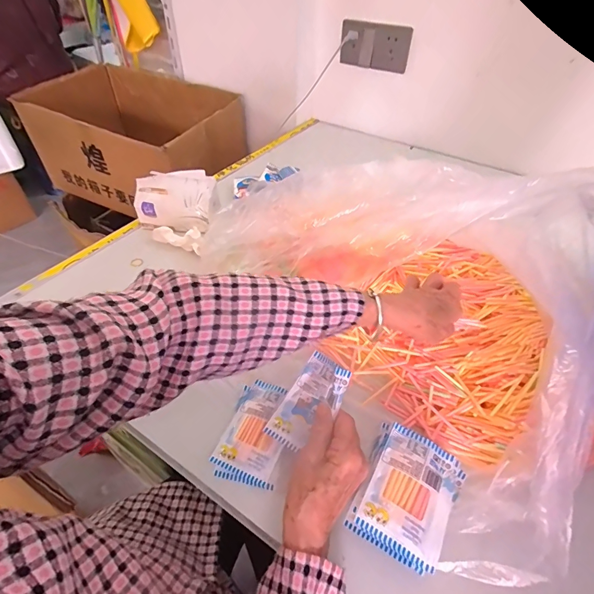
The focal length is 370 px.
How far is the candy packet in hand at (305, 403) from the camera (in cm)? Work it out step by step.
Edge pixels: (337, 364), (284, 445)
Real span ≈ 10.2 cm
Apparent span = √((337 - 284)² + (445 - 364)²) = 97 px
Distance from the camera = focal length × real span / apparent span = 370 × 10.2 / 97 = 38.9 cm
